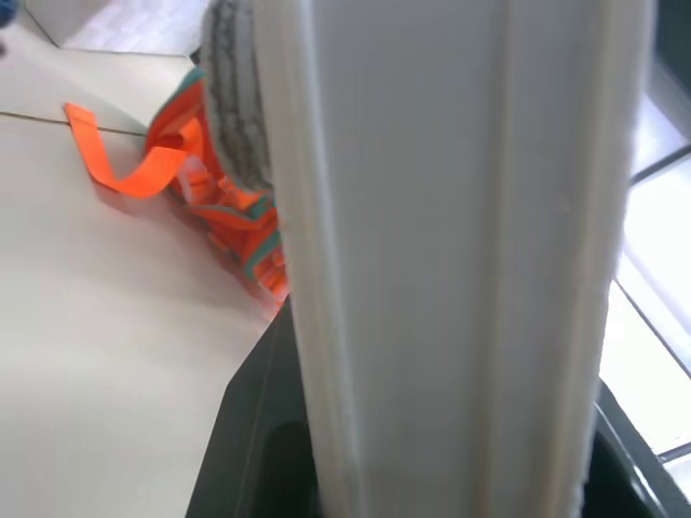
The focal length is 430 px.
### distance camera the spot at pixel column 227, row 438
6 centimetres

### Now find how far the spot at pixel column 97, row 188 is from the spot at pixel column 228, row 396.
29 centimetres

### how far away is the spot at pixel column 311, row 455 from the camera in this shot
6 centimetres

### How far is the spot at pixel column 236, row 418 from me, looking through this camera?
6 centimetres

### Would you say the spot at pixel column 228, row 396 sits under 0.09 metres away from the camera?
yes

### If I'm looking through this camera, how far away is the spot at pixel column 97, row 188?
30 centimetres

